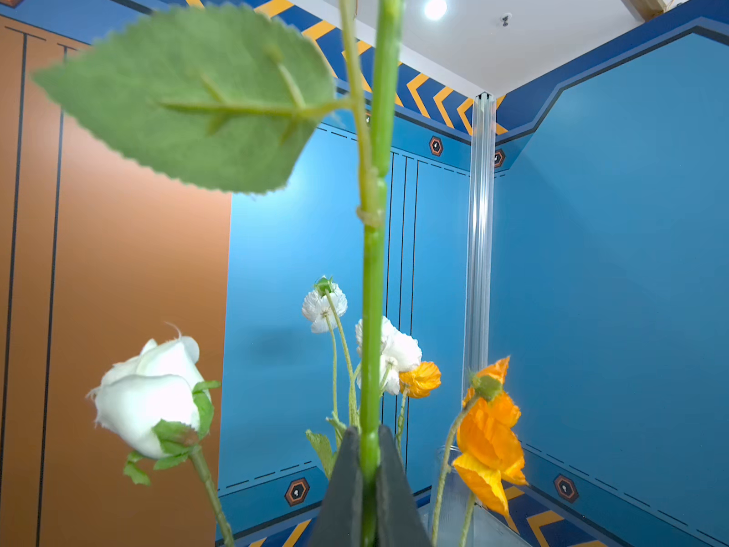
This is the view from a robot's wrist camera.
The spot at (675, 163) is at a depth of 49 cm.
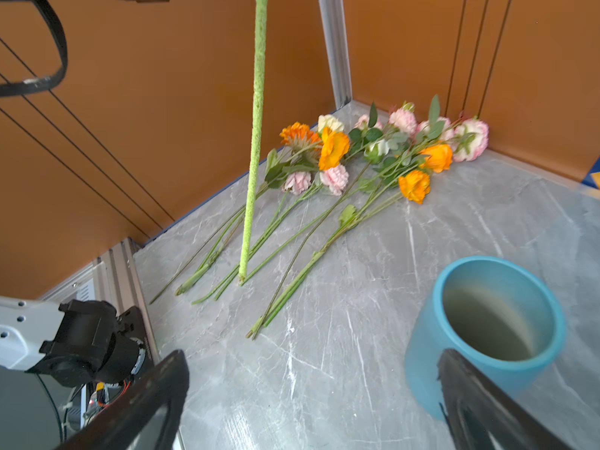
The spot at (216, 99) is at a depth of 61 cm.
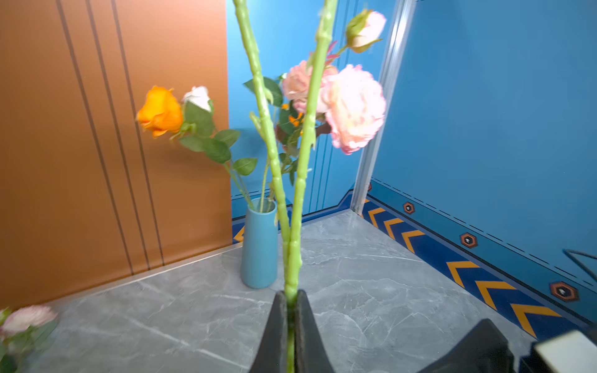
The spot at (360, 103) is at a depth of 18 cm.
